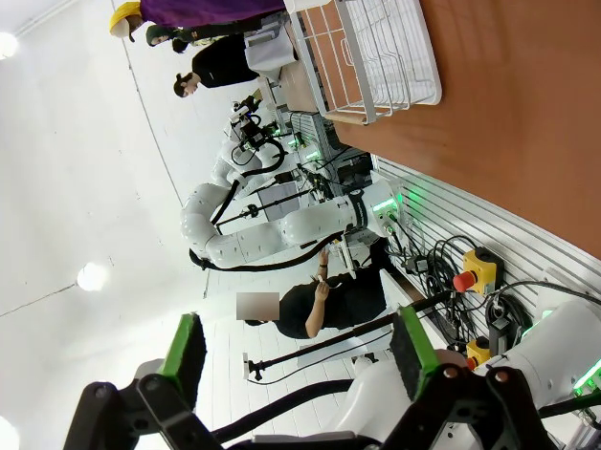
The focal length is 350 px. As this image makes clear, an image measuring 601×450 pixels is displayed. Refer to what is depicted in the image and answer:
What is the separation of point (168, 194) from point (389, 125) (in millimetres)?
4558

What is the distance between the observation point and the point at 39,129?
392.8cm

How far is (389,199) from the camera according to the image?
3.564 ft

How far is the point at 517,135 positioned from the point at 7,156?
19.403ft

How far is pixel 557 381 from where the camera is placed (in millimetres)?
355

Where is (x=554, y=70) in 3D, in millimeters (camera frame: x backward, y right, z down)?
(-273, 272, -168)

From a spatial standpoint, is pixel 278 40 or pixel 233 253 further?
pixel 278 40

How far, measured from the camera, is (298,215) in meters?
1.06

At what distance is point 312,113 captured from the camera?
2097 mm

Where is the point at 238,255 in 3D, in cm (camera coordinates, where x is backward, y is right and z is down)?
(-108.9, -19.6, 9.7)

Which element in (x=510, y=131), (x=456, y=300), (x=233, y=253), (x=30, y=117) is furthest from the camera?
(x=30, y=117)

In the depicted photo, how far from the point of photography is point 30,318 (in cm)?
418.4

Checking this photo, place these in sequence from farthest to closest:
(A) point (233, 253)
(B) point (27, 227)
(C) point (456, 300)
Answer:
1. (B) point (27, 227)
2. (A) point (233, 253)
3. (C) point (456, 300)

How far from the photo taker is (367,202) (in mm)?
1100

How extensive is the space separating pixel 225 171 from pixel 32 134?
467.6 cm

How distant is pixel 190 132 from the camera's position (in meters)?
4.67

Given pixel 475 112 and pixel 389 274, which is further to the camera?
pixel 389 274

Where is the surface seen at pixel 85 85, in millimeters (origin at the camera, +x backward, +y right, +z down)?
(-4017, -3073, -2011)

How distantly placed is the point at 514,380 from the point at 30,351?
217.70 inches

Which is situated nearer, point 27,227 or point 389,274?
point 389,274

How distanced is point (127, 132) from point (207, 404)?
3728mm

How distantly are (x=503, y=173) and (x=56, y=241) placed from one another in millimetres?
5627

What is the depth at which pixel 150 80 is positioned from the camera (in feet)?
14.10
